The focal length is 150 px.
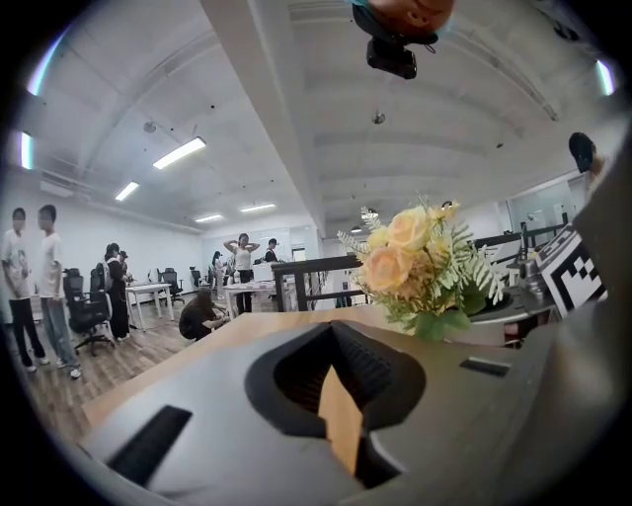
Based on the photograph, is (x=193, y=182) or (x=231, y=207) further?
(x=231, y=207)

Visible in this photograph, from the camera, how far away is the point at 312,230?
17.435 ft

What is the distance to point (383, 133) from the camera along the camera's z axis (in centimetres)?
271.5

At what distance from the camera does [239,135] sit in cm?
243.2

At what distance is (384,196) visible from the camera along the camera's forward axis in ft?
18.808

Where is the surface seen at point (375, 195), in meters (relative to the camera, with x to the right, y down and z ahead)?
(2.193, -2.355, 5.616)

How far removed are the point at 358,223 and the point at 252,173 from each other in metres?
4.199

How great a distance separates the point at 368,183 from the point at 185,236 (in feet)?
24.776

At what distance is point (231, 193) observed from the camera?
4.579 meters

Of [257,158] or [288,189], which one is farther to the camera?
[288,189]

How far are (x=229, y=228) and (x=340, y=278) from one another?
5.018 meters

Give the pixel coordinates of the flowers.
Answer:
(414, 261)

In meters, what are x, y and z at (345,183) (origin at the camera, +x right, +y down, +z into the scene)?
(0.796, -2.351, 4.703)

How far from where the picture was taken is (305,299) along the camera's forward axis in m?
1.064

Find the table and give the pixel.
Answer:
(247,331)

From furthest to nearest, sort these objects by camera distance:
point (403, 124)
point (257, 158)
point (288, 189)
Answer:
1. point (288, 189)
2. point (257, 158)
3. point (403, 124)

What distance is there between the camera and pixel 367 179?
14.835ft

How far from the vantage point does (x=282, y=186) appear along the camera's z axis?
475.6 centimetres

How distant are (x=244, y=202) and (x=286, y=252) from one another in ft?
8.771
